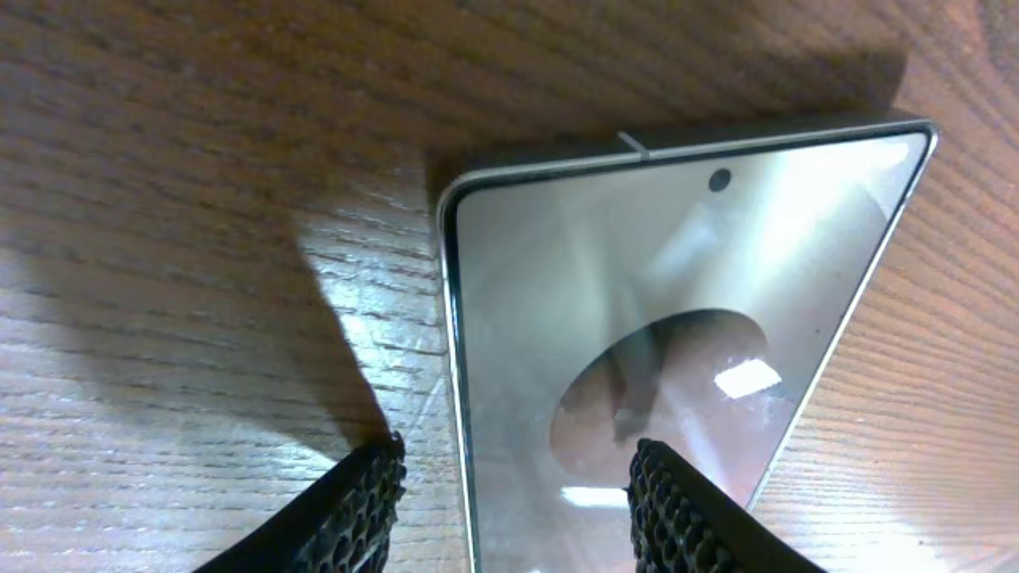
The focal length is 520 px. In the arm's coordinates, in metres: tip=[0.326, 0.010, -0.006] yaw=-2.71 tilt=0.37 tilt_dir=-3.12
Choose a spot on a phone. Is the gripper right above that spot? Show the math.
Phone: pixel (669, 272)
Where the gripper would land: (503, 456)
Error right in the picture ≈ 0.026 m
Error up in the picture ≈ 0.038 m
Picture right, in the arm's axes = (cos(yaw), sin(yaw)) = (cos(-2.71), sin(-2.71)) = (-0.908, -0.418)
Picture up, in the arm's axes = (-sin(yaw), cos(yaw)) = (0.418, -0.908)
Move = error right × picture right + error up × picture up = 0.026 × (-0.908, -0.418) + 0.038 × (0.418, -0.908) = (-0.008, -0.045) m
Goal = tip + move = (0.326, 0.010) + (-0.008, -0.045) = (0.318, -0.035) m
Length of the move = √((-0.008)² + (-0.045)²) = 0.046 m
Lined up (within 0.02 m)? 0.046 ≥ 0.02, so no
